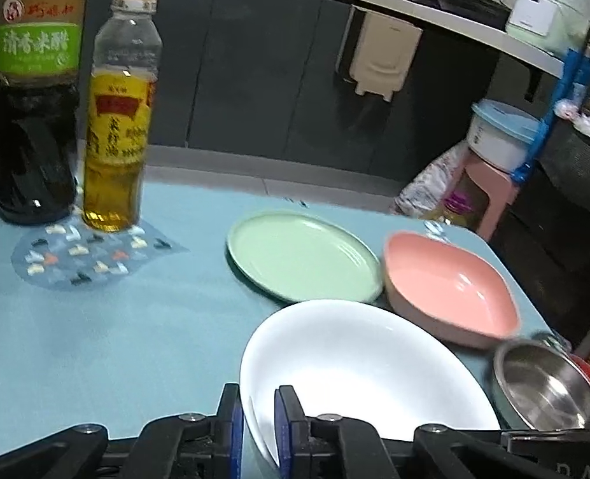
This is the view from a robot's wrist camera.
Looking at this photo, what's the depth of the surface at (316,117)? About 1.583 m.
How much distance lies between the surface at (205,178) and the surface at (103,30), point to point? Looks like 1.274 m.
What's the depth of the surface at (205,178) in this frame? That's 1.581 m.
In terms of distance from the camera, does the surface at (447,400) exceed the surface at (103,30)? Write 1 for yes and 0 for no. 0
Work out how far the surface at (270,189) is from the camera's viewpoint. It's 1.641 m away.
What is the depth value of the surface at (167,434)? Depth: 0.093 m.
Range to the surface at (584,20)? Around 0.987 m.
